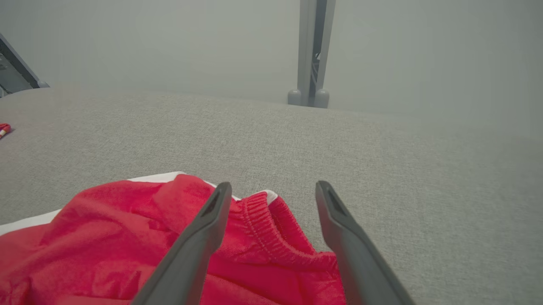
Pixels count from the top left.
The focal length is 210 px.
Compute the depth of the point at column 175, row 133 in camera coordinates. 29.3 centimetres
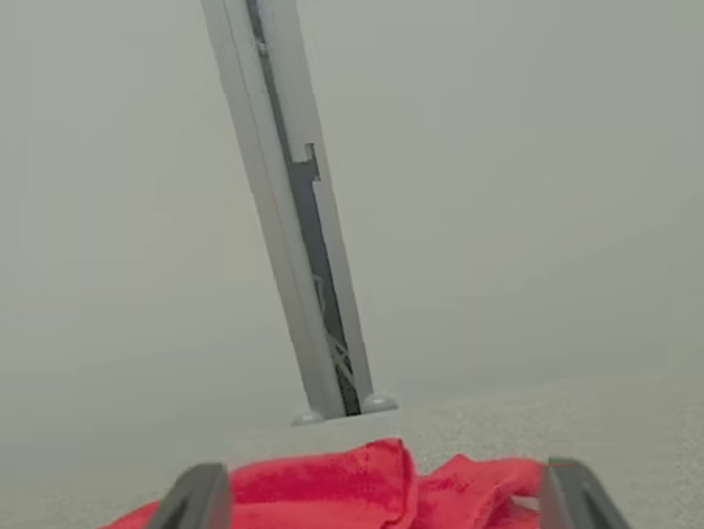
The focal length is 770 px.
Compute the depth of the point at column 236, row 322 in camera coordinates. 71.7 centimetres
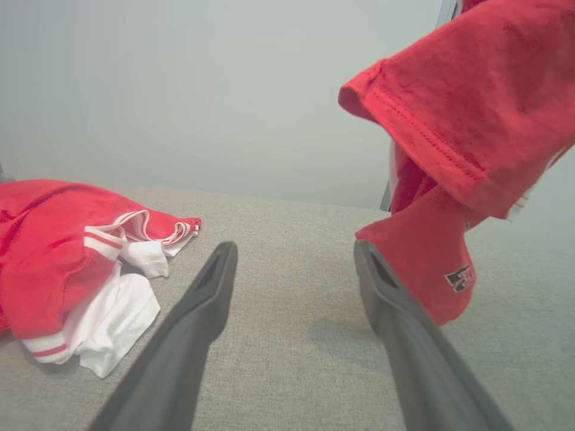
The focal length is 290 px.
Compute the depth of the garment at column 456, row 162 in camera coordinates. 14.2 centimetres
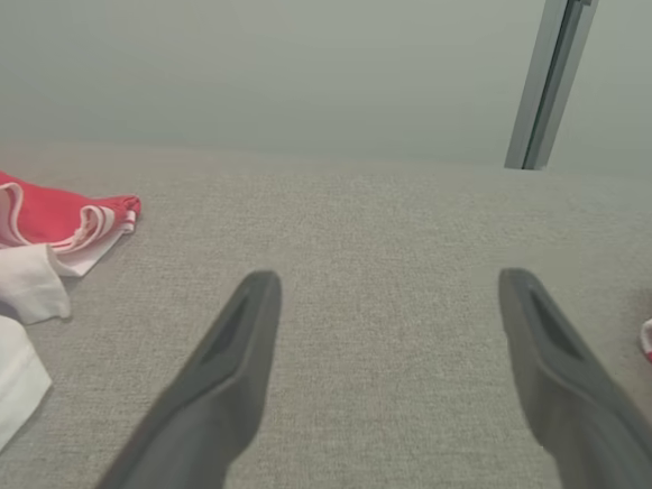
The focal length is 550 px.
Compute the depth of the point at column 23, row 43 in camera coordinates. 63.4 centimetres
